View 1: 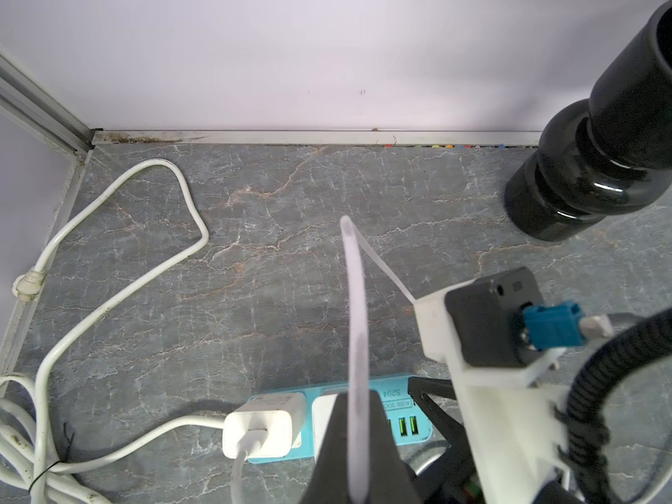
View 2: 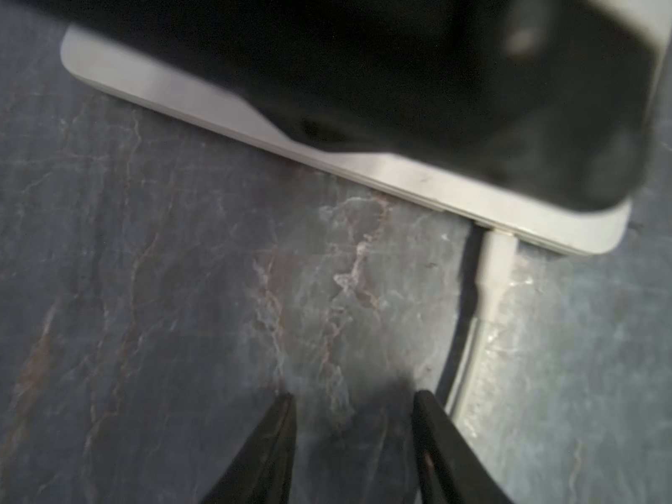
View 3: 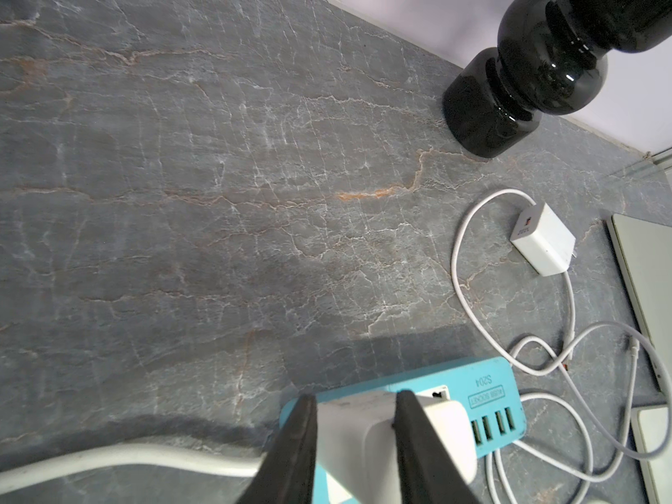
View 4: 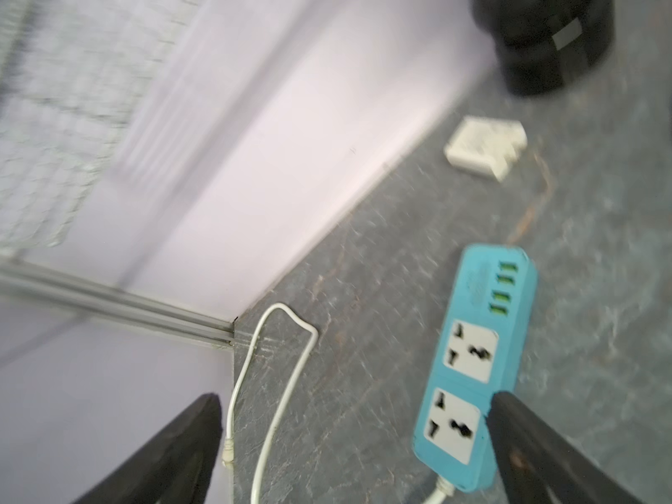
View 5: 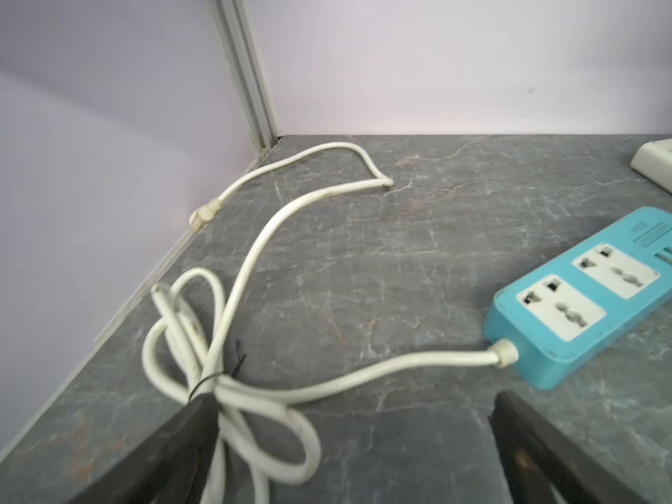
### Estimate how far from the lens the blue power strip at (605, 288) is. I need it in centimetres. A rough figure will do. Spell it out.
Sixteen centimetres.

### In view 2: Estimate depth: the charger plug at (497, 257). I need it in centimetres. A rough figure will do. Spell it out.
Ten centimetres.

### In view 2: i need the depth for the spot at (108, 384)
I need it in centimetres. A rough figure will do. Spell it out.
Eleven centimetres.

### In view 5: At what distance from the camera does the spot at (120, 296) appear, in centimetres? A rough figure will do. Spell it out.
Thirty centimetres.

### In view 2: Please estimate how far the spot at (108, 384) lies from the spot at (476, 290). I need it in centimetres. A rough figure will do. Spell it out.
Fourteen centimetres.

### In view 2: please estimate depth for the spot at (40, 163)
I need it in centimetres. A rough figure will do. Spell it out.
Twelve centimetres.

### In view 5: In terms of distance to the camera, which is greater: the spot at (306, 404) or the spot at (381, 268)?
The spot at (381, 268).

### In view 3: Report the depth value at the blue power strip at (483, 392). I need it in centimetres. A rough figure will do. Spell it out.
Eighteen centimetres.

